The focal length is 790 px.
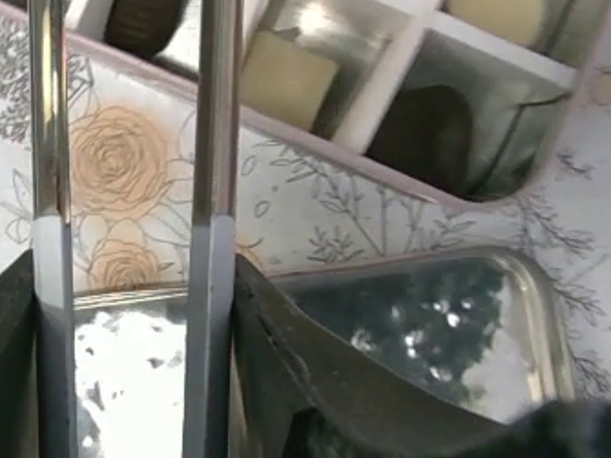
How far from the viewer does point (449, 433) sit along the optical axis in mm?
73

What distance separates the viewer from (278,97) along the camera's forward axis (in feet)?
0.813

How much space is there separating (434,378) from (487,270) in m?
0.040

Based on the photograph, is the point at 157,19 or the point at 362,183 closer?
the point at 157,19

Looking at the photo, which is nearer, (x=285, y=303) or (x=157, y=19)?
(x=285, y=303)

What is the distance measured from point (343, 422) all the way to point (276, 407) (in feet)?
0.059

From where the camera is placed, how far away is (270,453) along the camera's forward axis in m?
0.093

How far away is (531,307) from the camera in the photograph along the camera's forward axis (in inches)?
11.07

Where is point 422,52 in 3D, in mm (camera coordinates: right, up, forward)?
(33, 53, 242)

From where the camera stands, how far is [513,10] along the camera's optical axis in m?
0.252

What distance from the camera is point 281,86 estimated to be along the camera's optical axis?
24.8 centimetres

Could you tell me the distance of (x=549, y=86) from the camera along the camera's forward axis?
23.0 cm

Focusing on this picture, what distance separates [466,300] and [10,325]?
200 millimetres

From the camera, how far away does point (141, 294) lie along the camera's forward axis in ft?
0.899

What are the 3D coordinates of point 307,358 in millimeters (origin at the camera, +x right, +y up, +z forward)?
(0, -15, 96)

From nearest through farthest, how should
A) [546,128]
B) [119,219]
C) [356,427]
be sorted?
[356,427] → [546,128] → [119,219]

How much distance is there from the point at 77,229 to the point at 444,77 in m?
0.132

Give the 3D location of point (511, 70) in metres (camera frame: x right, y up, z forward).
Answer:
(0.055, 0.044, 0.230)

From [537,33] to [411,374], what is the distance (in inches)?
4.56

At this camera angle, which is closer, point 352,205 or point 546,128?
point 546,128

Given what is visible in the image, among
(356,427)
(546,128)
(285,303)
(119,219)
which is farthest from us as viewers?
(119,219)

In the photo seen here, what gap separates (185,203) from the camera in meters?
0.273
